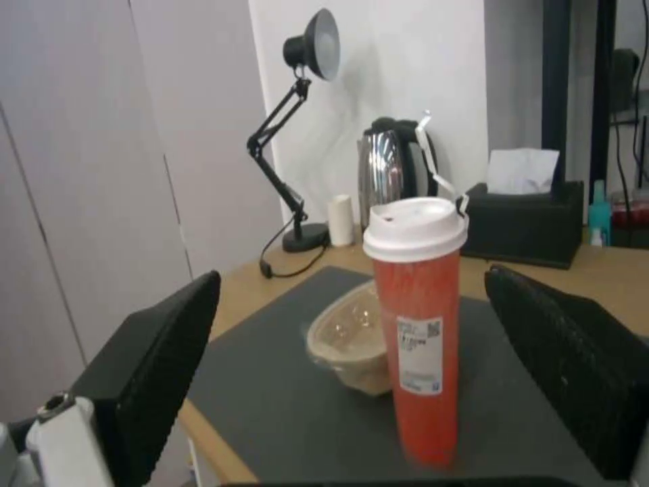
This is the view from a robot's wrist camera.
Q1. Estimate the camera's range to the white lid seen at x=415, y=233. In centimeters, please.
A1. Roughly 25.6 centimeters.

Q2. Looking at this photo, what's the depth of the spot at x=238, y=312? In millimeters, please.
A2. Roughly 696 millimeters.

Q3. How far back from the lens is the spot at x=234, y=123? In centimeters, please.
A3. Roughly 130.5 centimeters.

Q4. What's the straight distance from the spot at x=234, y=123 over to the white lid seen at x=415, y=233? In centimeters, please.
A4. Roughly 118.8 centimeters.

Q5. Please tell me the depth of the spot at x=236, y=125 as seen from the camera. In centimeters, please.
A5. Roughly 131.0 centimeters.

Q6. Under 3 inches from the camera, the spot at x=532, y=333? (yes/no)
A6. No.

